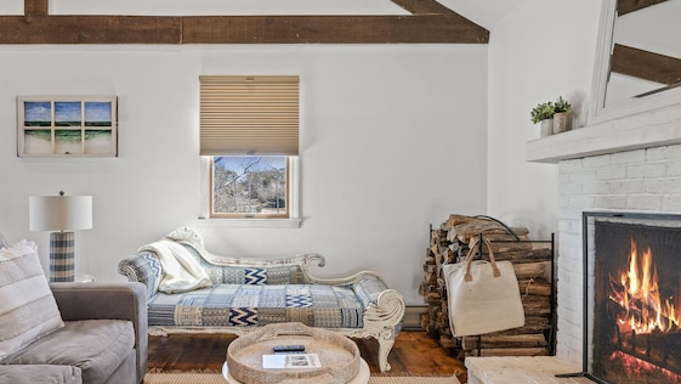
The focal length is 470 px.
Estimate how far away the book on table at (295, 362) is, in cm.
191.6
